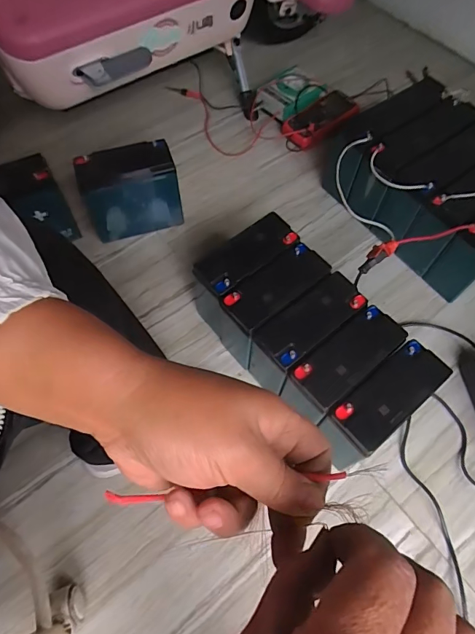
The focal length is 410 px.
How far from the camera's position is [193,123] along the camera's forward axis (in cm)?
107.0

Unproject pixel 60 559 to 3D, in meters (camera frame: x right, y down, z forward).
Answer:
(-0.263, 0.361, 0.612)

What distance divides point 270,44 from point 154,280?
3.065ft

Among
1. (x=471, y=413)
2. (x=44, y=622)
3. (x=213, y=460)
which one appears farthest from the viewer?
(x=471, y=413)

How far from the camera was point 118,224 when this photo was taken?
2.775 feet

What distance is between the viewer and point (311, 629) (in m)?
0.14

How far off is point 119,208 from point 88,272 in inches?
18.53

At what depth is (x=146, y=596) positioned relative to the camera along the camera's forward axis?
0.59 metres

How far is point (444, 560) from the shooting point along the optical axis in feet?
2.04

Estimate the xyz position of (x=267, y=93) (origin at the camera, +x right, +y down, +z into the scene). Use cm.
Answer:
(7.8, -57.3, 105.4)

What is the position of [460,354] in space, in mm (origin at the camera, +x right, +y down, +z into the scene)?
(418, 71, 772)

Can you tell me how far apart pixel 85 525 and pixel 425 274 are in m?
0.77

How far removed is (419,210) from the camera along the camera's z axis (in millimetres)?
748

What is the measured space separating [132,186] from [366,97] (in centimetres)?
76.7

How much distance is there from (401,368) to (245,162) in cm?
66.0

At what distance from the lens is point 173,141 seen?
1.03 metres

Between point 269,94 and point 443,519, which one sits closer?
point 443,519

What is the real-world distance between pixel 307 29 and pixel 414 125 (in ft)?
2.30

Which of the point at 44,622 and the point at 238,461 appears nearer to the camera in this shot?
the point at 238,461

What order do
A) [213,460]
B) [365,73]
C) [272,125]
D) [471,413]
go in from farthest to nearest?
[365,73]
[272,125]
[471,413]
[213,460]

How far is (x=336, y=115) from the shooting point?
1.05 meters

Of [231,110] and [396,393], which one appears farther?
[231,110]

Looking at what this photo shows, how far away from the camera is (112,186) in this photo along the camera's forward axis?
0.75 m
